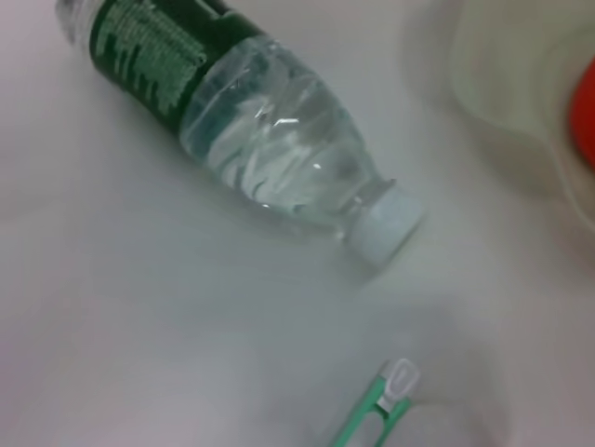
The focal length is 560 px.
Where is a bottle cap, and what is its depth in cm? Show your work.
Pixel: (385, 225)
Edges: (360, 256), (408, 195)
Apparent span = √((408 − 360)² + (256 − 195)²) = 78 px
Real span ≈ 3.0 cm
Depth = focal length × real span / apparent span = 560 × 3.0 / 78 = 21.5 cm
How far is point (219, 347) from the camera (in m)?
0.230
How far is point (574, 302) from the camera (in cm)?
24.7
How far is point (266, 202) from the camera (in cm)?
22.7
